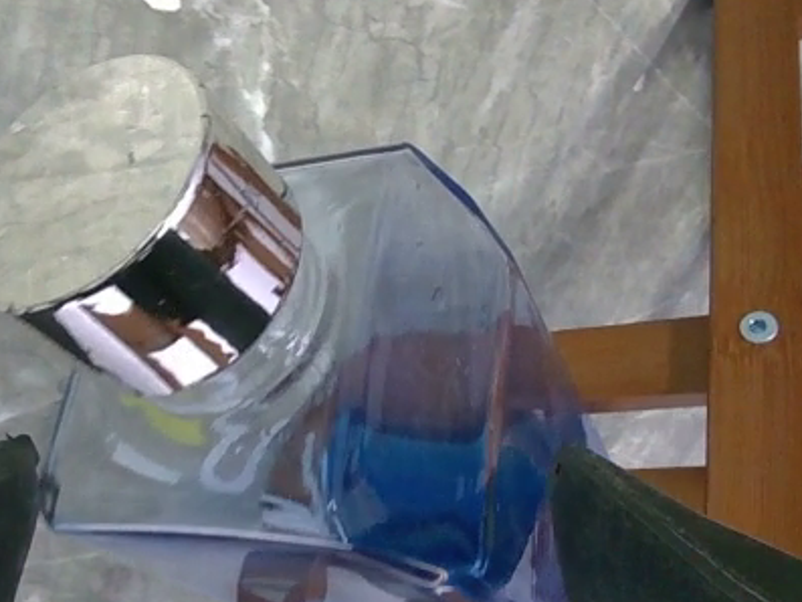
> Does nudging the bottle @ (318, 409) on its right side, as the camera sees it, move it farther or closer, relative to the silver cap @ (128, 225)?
Closer
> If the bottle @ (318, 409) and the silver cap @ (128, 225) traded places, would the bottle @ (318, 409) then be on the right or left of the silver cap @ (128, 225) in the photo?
Left
